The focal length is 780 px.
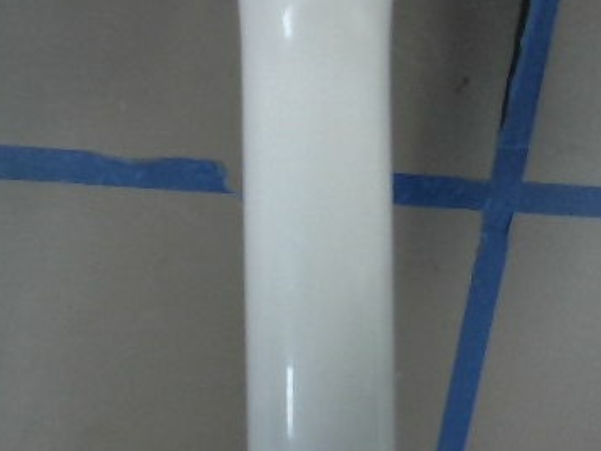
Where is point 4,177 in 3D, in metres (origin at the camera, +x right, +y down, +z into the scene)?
(-0.084, -0.014, 0.217)

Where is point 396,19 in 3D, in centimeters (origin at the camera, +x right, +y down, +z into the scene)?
(2.6, -5.6, 21.5)

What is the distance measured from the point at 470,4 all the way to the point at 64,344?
155 millimetres

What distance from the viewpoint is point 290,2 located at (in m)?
0.120

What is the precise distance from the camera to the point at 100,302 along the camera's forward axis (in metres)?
0.235

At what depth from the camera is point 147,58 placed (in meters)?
0.212

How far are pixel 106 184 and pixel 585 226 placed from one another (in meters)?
0.145

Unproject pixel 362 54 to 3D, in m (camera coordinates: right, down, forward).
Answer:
(0.010, -0.027, 0.124)

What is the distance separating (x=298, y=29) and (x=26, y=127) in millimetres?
120

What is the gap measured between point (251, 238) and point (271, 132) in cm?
1.7

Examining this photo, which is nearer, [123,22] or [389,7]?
[389,7]

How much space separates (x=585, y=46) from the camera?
22.4 centimetres

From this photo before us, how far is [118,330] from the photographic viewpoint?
239 mm

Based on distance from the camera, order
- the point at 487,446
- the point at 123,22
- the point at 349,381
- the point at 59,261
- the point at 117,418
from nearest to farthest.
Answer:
the point at 349,381
the point at 123,22
the point at 59,261
the point at 117,418
the point at 487,446

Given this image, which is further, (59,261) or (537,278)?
(537,278)

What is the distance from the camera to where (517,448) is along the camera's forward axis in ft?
0.899

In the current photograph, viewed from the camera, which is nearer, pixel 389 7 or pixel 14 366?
pixel 389 7

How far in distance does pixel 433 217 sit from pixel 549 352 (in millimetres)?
64

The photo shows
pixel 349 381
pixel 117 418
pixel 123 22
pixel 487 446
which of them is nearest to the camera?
pixel 349 381

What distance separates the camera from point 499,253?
0.807 feet

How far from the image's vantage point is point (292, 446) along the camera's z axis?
121mm

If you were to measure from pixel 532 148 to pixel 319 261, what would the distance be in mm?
135

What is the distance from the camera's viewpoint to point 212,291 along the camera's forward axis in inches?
9.40
